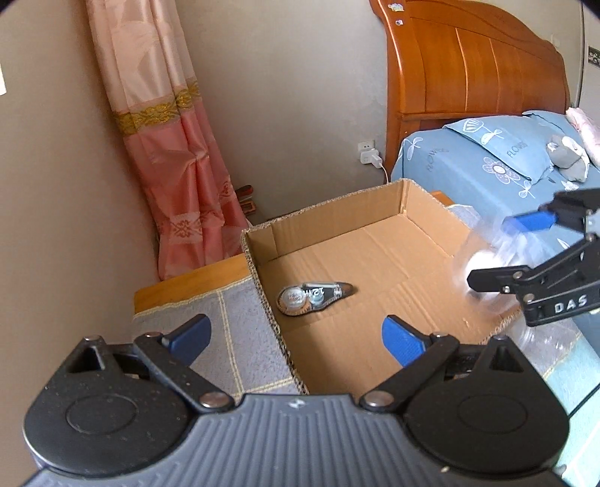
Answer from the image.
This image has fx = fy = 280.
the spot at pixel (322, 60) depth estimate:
846 mm
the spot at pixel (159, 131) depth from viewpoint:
545 mm
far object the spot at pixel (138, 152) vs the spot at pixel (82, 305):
the spot at pixel (138, 152)
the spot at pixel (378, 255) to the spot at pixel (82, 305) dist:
417 mm
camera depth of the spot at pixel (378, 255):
361 mm
